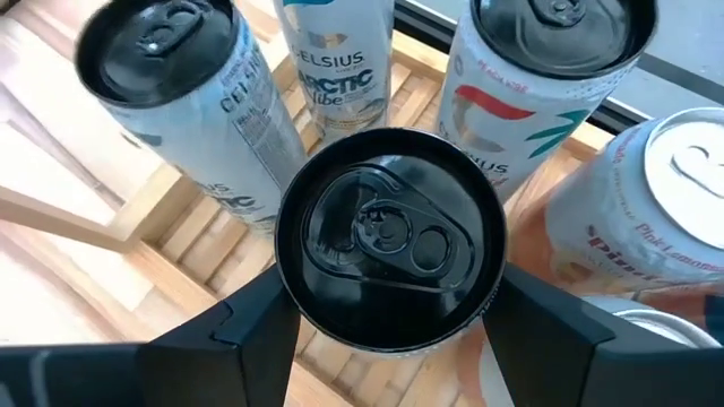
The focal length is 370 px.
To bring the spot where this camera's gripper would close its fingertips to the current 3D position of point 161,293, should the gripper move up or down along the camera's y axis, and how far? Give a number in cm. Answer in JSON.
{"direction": "down", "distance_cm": 4.1}

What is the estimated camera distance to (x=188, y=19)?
124mm

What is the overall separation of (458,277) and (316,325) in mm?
35

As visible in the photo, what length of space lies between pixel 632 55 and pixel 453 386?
191 millimetres

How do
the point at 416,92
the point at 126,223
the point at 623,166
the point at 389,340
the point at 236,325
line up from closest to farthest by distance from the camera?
the point at 236,325
the point at 389,340
the point at 623,166
the point at 126,223
the point at 416,92

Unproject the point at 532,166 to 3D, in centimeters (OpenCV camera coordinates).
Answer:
(7.6, -1.7, 16.2)

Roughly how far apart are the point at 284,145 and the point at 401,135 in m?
0.09

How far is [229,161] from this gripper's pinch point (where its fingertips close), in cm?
8.0

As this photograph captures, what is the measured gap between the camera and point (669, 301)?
18.6 centimetres

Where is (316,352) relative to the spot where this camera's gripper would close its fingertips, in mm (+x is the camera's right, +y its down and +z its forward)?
(-37, 73, 122)

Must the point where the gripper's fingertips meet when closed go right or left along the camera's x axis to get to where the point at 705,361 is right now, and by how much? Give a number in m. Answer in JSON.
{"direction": "right", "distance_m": 0.029}

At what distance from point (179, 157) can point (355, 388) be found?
0.17 metres

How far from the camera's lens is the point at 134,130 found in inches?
4.88

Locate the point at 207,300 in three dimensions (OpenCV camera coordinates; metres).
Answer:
(-0.096, 0.059, 0.233)

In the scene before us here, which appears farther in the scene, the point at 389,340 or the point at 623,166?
the point at 623,166

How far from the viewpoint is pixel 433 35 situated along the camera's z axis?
29.2 cm

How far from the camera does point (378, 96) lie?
0.22 meters

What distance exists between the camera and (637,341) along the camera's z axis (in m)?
0.06

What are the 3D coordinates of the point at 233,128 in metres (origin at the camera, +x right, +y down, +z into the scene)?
(-0.045, -0.028, 0.133)

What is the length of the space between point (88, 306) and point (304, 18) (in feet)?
0.79

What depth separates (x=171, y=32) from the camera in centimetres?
12.2

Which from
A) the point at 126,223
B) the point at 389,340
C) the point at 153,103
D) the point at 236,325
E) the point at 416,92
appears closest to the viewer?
the point at 236,325

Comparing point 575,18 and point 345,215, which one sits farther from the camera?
point 575,18

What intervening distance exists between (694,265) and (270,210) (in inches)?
7.15

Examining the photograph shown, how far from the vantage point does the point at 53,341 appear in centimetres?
24.6

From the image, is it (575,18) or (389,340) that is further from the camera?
(575,18)

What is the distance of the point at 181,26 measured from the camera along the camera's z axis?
122mm
